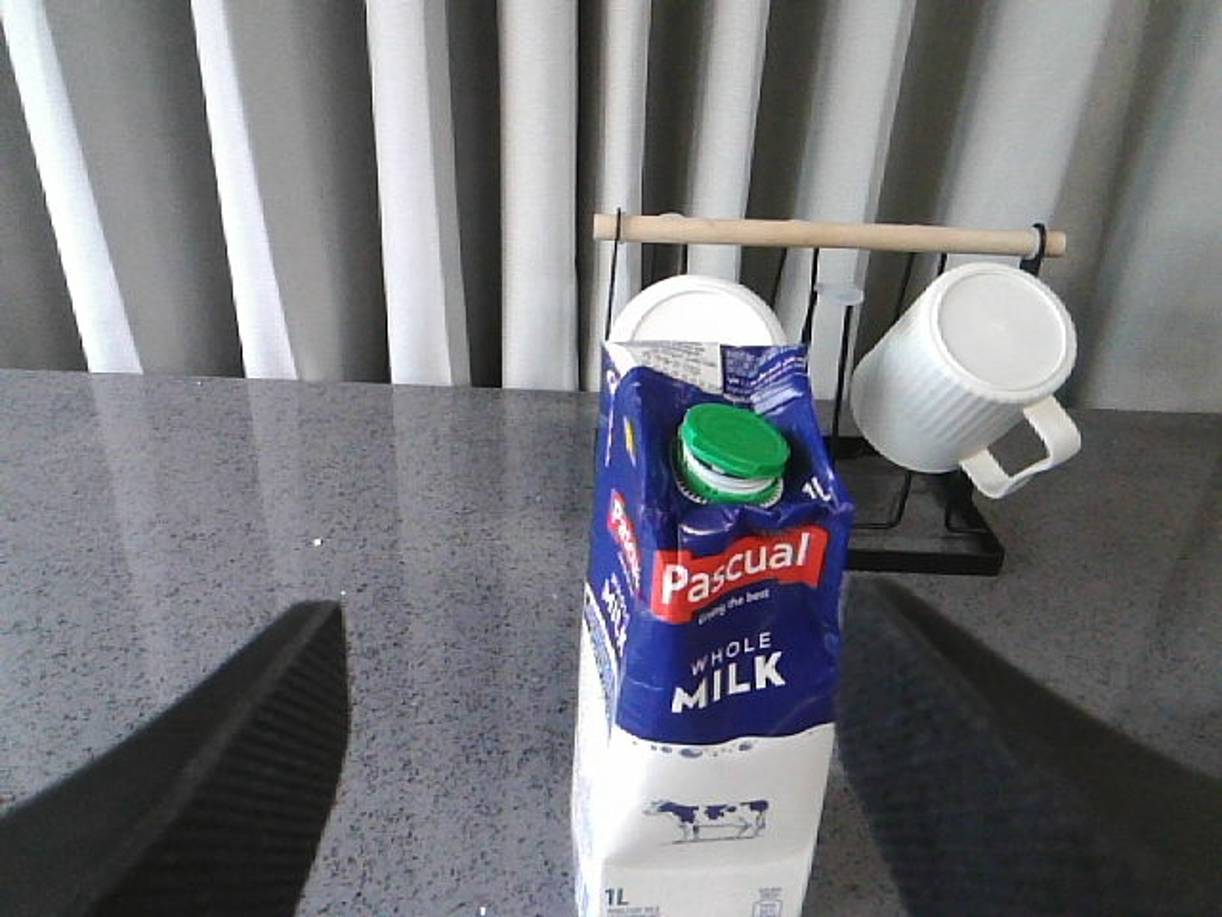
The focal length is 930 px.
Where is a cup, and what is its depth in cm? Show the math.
Pixel: (978, 354)
Edges: (905, 466), (1063, 308)
Size in pixels = √((1063 - 905)² + (466 - 308)²) = 223 px
Real size ≈ 11.3 cm
Depth = focal length · real size / size in pixels = 930 · 11.3 / 223 = 47.1 cm
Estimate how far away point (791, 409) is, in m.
0.265
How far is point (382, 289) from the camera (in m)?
0.696
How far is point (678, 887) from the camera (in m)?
0.303
